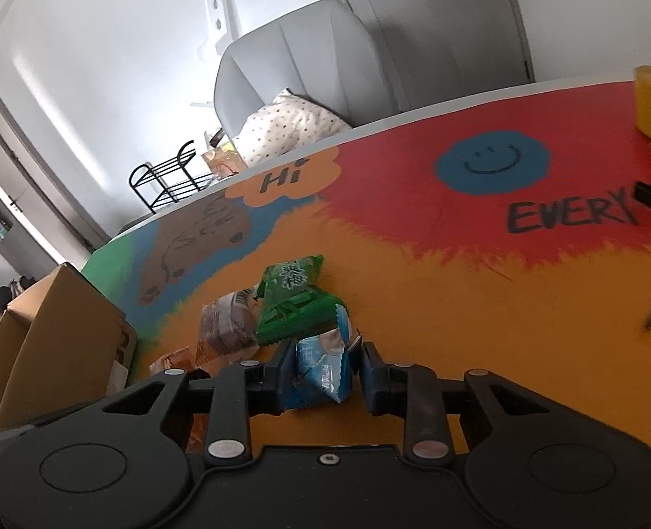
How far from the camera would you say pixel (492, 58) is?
about 140.7 centimetres
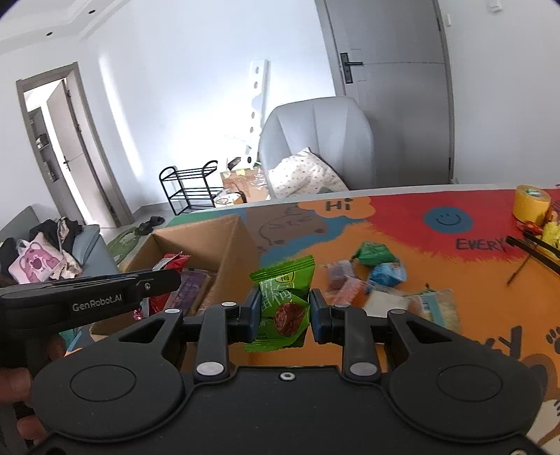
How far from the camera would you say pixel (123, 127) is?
about 220.3 centimetres
